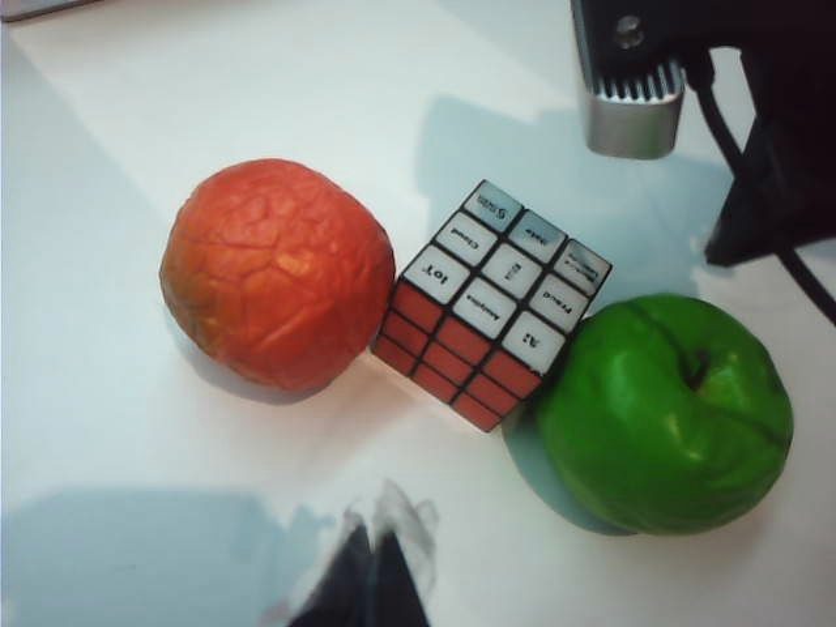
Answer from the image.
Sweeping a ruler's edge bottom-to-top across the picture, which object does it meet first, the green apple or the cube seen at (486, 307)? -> the green apple
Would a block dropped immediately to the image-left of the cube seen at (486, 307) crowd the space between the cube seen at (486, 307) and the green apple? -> no
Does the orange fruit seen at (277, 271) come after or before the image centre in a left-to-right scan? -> before
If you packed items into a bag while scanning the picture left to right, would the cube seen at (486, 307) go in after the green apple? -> no
